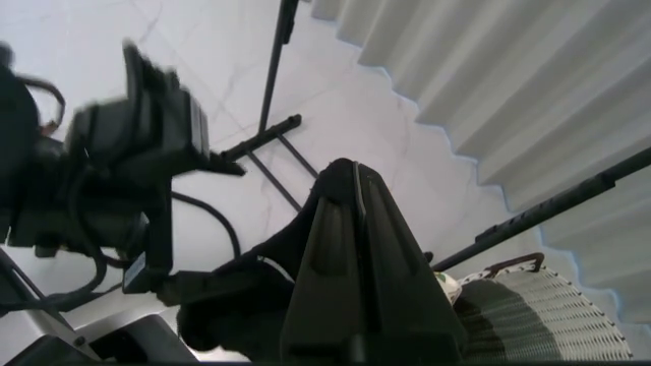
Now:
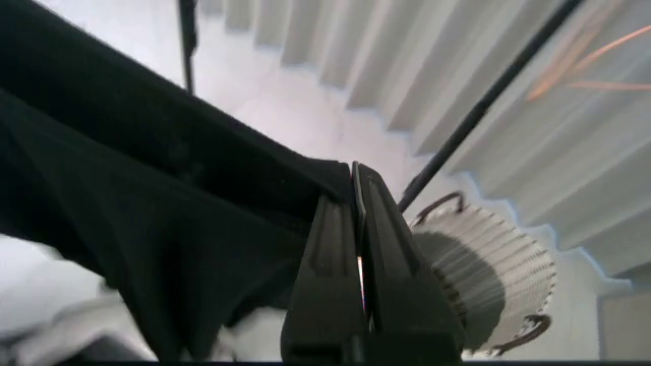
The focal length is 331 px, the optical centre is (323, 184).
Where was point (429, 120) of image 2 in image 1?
[505, 152]
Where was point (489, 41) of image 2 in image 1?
[600, 83]
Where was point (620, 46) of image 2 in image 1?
out of view
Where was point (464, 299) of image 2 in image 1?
[509, 356]
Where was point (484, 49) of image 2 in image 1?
[591, 91]
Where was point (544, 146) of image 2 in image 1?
[635, 210]
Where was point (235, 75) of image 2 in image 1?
[311, 67]
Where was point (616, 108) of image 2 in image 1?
out of view
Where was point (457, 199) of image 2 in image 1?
[534, 261]
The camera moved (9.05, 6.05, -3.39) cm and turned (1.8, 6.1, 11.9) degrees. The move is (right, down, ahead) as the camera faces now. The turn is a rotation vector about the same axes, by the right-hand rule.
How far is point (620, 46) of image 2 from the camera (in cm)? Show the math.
In image 1: out of view, so can't triangulate
Depth by eye ≈ 96.9 cm
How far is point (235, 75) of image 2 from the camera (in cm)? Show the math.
In image 1: (311, 67)
Lens distortion: small
Corrected for the turn = (311, 67) rotated by (-1.8, -6.1, -11.9) degrees = (253, 86)
Shift in x = 253 − 235 = 18 px
Pixels from centre = 253 − 323 = -70 px
Depth = (focal length × move right − pixels from centre × move ahead) / shift = (331 × 9.05 − (-70) × (-3.39)) / 18 = (2995.55 − 237.3) / 18 = 2758.25 / 18 = 153.2 cm
